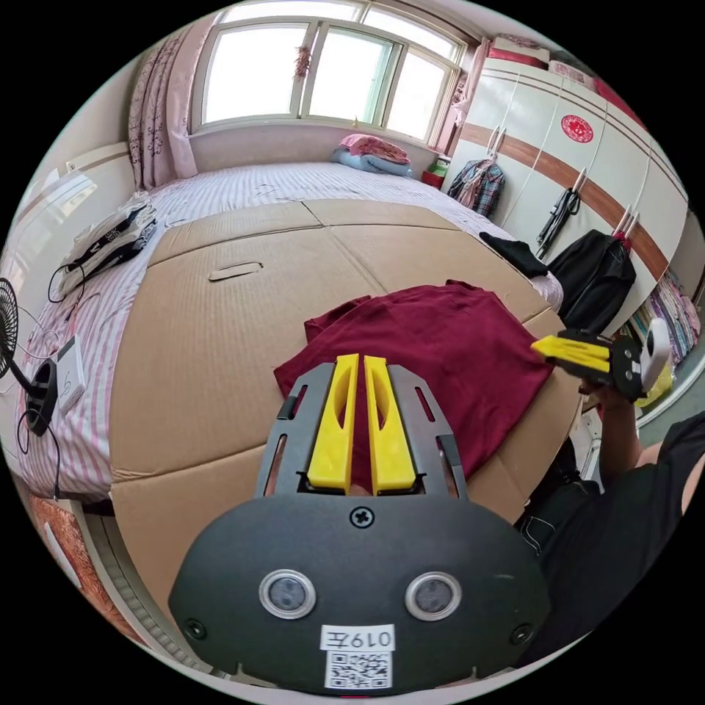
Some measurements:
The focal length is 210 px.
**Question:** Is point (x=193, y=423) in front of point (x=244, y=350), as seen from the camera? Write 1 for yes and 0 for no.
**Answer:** 1

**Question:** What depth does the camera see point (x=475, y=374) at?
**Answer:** Point (x=475, y=374) sits about 399 millimeters away.

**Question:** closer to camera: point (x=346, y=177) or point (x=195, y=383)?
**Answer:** I'd say point (x=195, y=383).

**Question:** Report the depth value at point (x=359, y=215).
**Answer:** Around 834 millimeters.

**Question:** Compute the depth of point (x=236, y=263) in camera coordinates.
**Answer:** Close to 515 millimeters.

